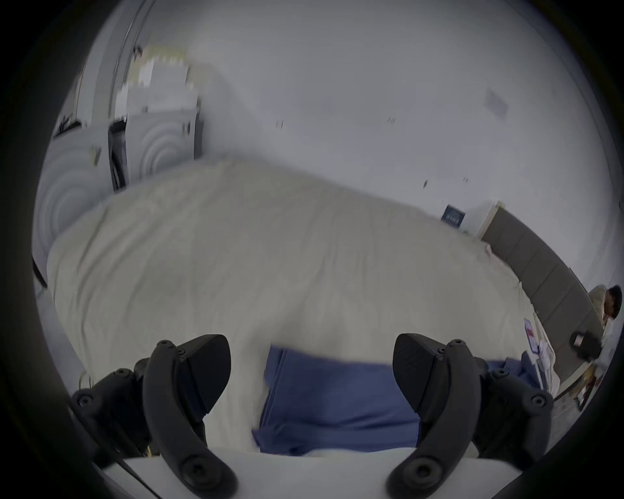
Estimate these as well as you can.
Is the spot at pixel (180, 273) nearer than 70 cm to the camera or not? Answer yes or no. yes
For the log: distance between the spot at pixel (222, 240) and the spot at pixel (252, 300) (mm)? 185 mm
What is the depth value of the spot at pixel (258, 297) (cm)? 31.9 cm
